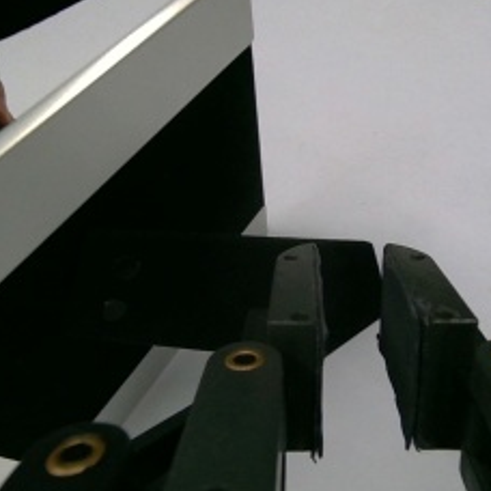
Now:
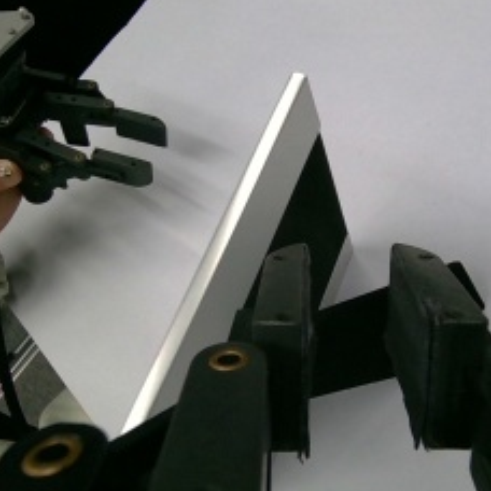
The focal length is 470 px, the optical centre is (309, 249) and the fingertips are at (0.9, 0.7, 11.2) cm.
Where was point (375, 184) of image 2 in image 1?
[306, 176]
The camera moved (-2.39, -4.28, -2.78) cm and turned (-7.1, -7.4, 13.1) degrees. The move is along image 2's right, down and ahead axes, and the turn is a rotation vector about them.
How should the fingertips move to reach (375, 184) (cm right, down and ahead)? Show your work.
Match in image 1: (306, 176)
Lens distortion: small
Without the rotation = (306, 176) rotated by (7.1, 7.4, -13.1) degrees = (343, 110)
Disparity in y = 110 − 184 = -74 px
Pixels from centre = 110 − 249 = -139 px
Depth = (focal length × move down − pixels from centre × move ahead) ÷ disparity = (470 × (-4.28) − (-139) × (-2.78)) ÷ (-74) = (-2011.6 − 386.42) ÷ (-74) = -2398.02 ÷ (-74) = 32.4 cm
Right of the camera = (x − centre x) × depth ÷ focal length = (375 − 309) × 32.4 ÷ 470 = 4.5 cm
Down from the camera = (y − centre y) × depth ÷ focal length = (184 − 249) × 32.4 ÷ 470 = -4.5 cm
From the fingertips = (right, down, depth) − fingertips = (4.5, -4.5, 32.4) − (0.9, 0.7, 11.2) = (3.6, -5.2, 21.2) cm
Between the fingers? no
